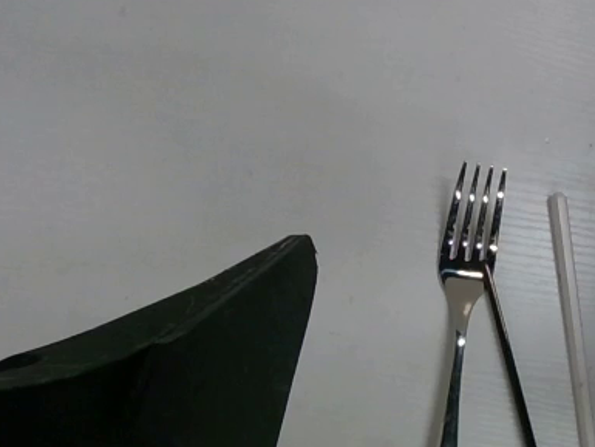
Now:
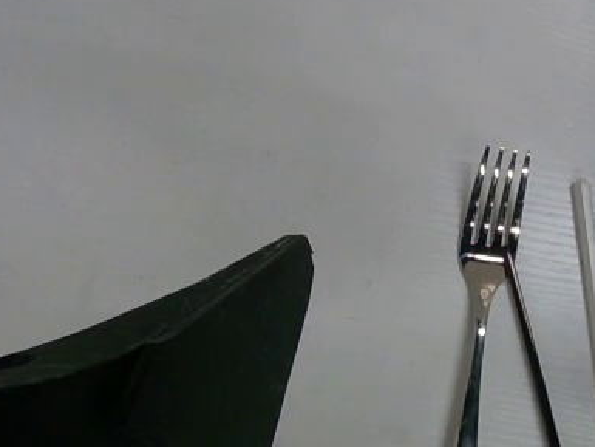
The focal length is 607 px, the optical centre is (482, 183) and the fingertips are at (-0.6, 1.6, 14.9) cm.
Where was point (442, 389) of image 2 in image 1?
[423, 401]
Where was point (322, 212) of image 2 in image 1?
[316, 216]
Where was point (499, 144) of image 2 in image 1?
[476, 160]
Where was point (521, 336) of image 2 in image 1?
[499, 347]
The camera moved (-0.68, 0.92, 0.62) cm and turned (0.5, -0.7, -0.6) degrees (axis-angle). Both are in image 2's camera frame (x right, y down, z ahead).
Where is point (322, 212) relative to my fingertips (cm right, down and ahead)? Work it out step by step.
In image 1: (316, 216)
Lens distortion: small
Without the rotation = (316, 216) rotated by (-0.5, 0.7, 0.6) degrees = (324, 220)
Disparity in y = 220 - 212 = 8 px, too small to triangulate
Depth by eye ≈ 26.8 cm
Right of the camera = (x - centre x) * depth / focal length = (322 - 482) * 26.8 / 607 = -7.1 cm
Down from the camera = (y - centre y) * depth / focal length = (212 - 183) * 26.8 / 607 = 1.3 cm
Offset = (right, down, depth) - fingertips = (-7.1, 1.3, 26.8) - (-0.6, 1.6, 14.9) = (-6.5, -0.3, 11.9) cm
If I closed now, would that point be between the fingertips? no
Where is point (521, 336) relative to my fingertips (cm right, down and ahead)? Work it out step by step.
In image 1: (499, 347)
Lens distortion: small
Without the rotation = (499, 347) rotated by (-0.5, 0.7, 0.6) degrees = (505, 353)
Disparity in y = 353 - 336 = 17 px
Pixels from centre = 353 - 183 = 170 px
Depth = (focal length * move down - pixels from centre * move ahead) / disparity = (607 * 0.92 - 170 * 0.62) / 17 = (558.44 - 105.4) / 17 = 453.04 / 17 = 26.6 cm
Right of the camera = (x - centre x) * depth / focal length = (521 - 482) * 26.6 / 607 = 1.7 cm
Down from the camera = (y - centre y) * depth / focal length = (336 - 183) * 26.6 / 607 = 6.7 cm
Offset = (right, down, depth) - fingertips = (1.7, 6.7, 26.6) - (-0.6, 1.6, 14.9) = (2.3, 5.1, 11.7) cm
If I closed now, would that point be between the fingertips? no
